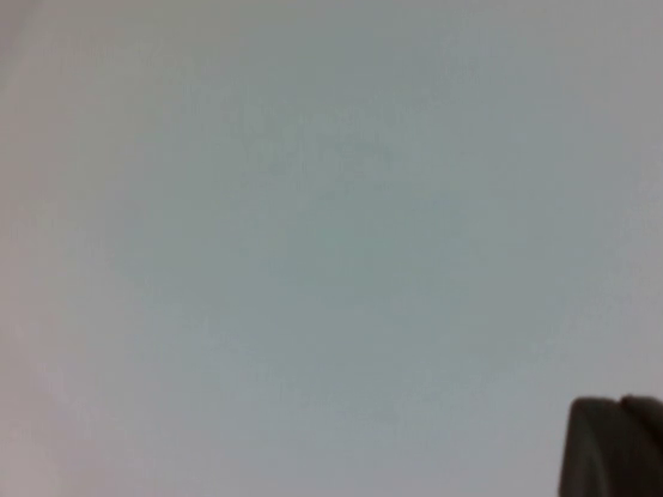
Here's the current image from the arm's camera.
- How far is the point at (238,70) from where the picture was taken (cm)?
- 33.9 cm, roughly.
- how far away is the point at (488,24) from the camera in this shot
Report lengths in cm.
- Roughly 31.3 cm from the viewpoint.
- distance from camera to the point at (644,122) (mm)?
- Somewhere near 309 mm.
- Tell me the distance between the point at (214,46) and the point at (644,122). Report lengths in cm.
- Roughly 19.4 cm in a straight line.
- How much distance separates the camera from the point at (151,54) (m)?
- The camera is 0.346 m from the point at (151,54).
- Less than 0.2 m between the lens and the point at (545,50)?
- No.
